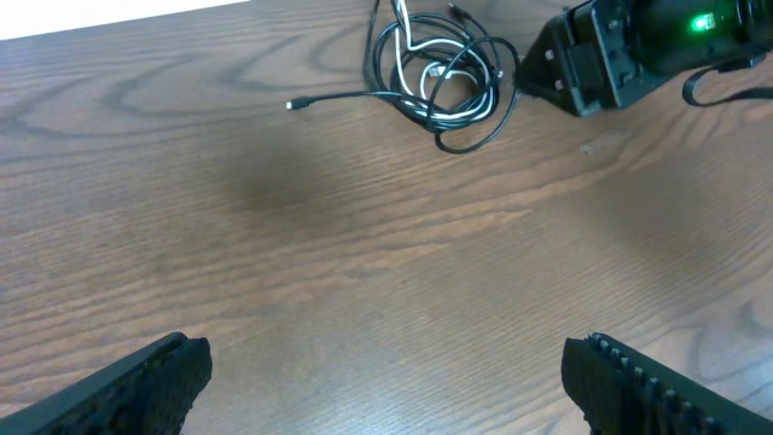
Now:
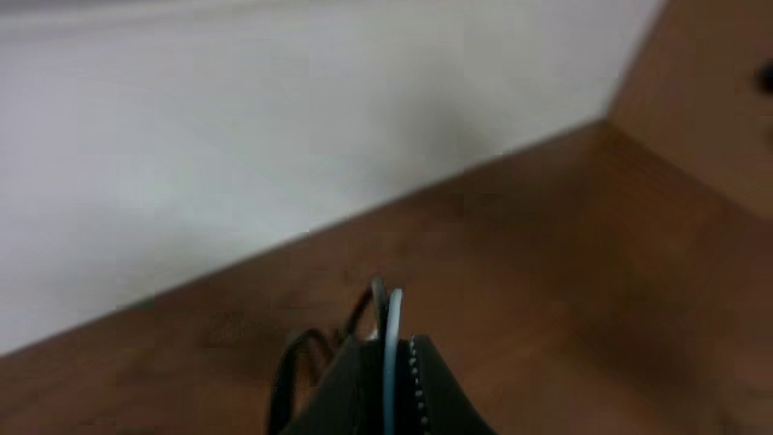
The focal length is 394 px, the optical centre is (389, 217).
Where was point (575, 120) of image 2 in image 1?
out of view
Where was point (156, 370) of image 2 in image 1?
[47, 128]
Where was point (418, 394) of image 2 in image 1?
on the gripper
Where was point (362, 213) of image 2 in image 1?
out of view
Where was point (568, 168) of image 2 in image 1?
out of view
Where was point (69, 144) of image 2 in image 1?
out of view
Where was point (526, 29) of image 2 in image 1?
out of view
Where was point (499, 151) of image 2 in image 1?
out of view
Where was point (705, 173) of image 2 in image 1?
out of view
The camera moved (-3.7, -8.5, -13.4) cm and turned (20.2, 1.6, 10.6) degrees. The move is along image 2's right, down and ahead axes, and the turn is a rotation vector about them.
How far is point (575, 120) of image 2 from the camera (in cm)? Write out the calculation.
In image 1: out of view, so can't triangulate
Depth ≈ 95.5 cm
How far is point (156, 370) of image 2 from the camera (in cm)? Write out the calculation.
In image 1: (47, 128)
Lens distortion: small
Without the rotation = (47, 128) rotated by (-20.2, -1.6, -10.6) degrees = (25, 335)
Disparity in x = 25 − 156 = -131 px
Pixels from centre = 25 − 389 = -364 px
Depth = (focal length × move right − pixels from centre × move ahead) / disparity = (394 × (-3.7) − (-364) × (-13.4)) / (-131) = (-1457.8 − 4877.6) / (-131) = -6335.4 / (-131) = 48.4 cm
